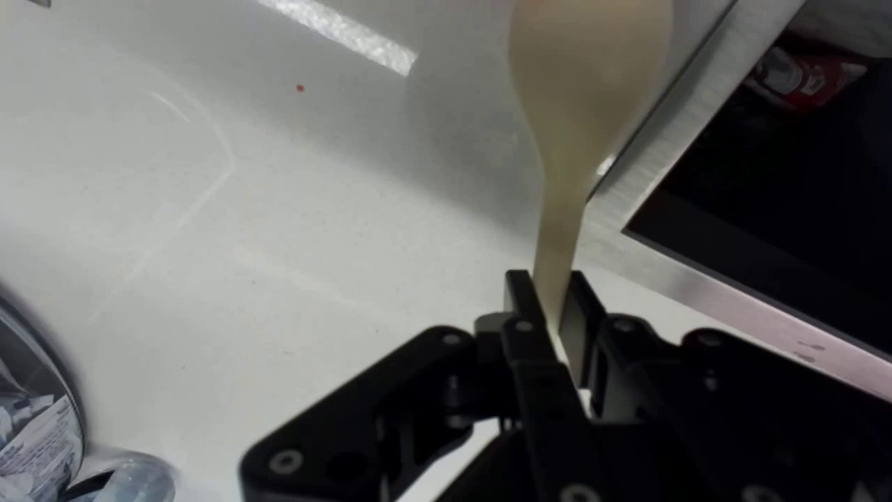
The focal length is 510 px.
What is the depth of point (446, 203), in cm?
19.0
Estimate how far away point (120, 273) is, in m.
0.215
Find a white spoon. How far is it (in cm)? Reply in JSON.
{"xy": [588, 76], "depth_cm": 15.2}
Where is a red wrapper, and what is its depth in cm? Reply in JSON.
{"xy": [805, 81], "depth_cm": 40.6}
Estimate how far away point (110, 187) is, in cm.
19.3
